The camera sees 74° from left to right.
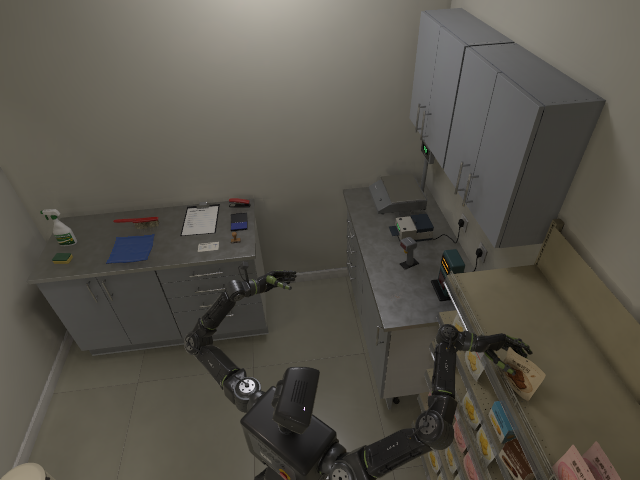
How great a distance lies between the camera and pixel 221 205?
9.832 feet

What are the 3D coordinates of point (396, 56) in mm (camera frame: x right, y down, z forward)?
(453, -1086, 2528)

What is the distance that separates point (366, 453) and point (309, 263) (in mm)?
2312

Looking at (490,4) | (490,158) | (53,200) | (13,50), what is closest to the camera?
(490,158)

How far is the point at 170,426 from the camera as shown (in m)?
2.733

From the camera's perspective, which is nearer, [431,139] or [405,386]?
[431,139]

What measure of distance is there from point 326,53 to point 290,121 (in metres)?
0.464

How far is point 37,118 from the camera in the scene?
8.196 feet

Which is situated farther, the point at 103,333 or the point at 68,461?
the point at 103,333

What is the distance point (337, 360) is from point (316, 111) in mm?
1718

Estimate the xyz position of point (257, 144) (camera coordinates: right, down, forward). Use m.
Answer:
(-0.407, -0.622, 2.784)

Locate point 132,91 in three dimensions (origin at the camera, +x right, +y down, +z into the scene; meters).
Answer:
(-1.083, -0.858, 2.467)

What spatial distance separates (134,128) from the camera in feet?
8.565

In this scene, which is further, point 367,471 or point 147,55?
point 147,55

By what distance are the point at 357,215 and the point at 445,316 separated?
114.7cm

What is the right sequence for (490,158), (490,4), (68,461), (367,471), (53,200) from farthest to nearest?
(53,200) > (68,461) > (490,4) > (490,158) > (367,471)

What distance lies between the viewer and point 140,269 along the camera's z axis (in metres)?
2.549

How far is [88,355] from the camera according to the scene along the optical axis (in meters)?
3.162

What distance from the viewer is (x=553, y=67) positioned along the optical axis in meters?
1.570

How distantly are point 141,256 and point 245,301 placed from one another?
0.723 m

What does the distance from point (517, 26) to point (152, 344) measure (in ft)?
9.807

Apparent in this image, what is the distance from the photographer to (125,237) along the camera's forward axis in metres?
2.758

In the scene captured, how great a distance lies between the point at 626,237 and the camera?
1.324 metres
